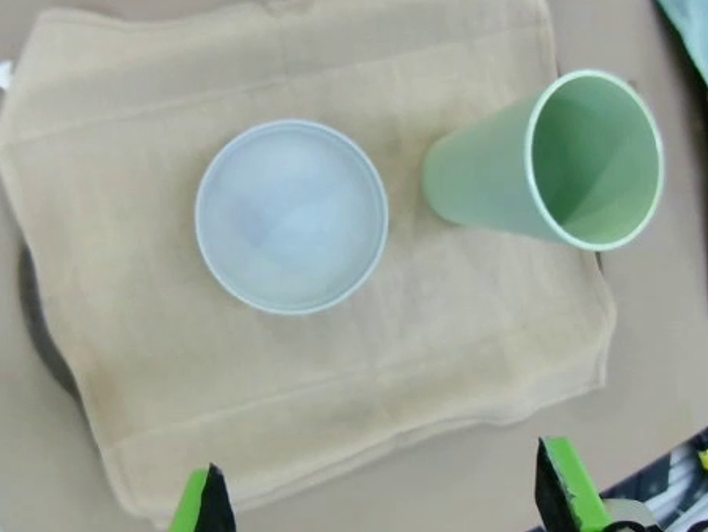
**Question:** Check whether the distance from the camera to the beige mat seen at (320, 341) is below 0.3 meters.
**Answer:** No.

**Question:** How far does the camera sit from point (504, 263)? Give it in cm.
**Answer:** Estimated at 44.9 centimeters.

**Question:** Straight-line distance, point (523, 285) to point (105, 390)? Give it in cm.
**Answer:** Best guess: 32.6 centimeters.

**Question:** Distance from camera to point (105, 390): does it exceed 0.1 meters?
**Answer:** Yes.

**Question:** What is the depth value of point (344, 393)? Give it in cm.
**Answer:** Close to 41.1 centimeters.

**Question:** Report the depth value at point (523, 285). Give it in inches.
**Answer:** 17.8 inches from the camera.

